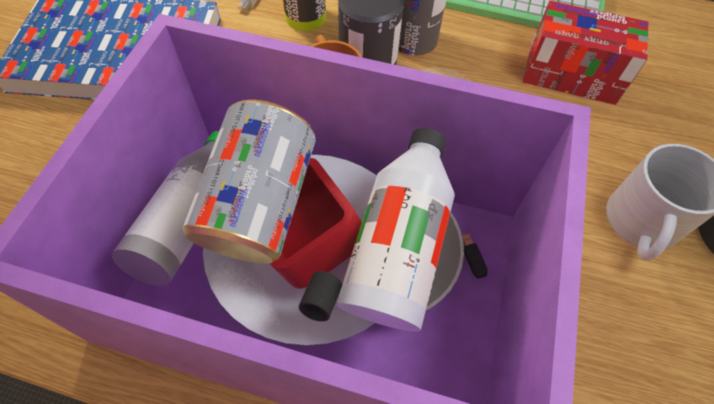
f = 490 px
### Which has the lower depth value, the bottle near [163, 223] or the can near [371, 27]? Format: JSON
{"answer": "bottle"}

### Not the pixel distance, the real one: how far is the point at [104, 61] from the point at [160, 262]? [cm] Round it. Format: JSON
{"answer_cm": 35}

### In terms of distance from the camera, by what margin does the point at [237, 261] exceed the point at [160, 262]? [cm] Round it. Format: JSON
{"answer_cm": 6}

### I want to know how far the bottle near [163, 223] is from the can near [371, 27]. [cm] Round it. Format: JSON
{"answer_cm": 31}

### Which one's nearer, the point at [344, 93] or the point at [104, 61]? Format: JSON
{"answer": "point at [344, 93]"}

